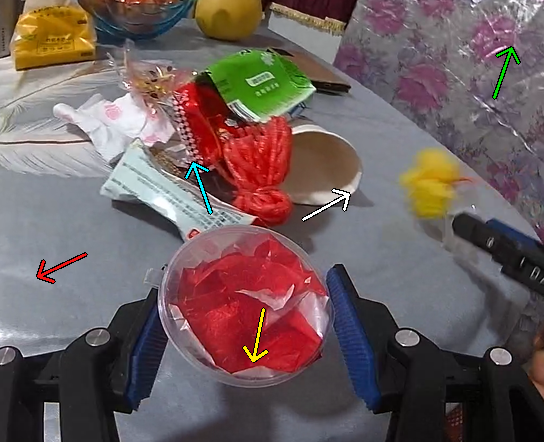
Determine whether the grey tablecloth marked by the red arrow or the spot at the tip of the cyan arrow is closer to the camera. The grey tablecloth marked by the red arrow
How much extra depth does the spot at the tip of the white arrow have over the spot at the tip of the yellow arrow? 6.7 inches
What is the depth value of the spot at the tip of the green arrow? 16.1 inches
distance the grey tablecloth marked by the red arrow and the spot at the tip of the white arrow 9.1 inches
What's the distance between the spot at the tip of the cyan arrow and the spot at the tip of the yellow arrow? 6.2 inches
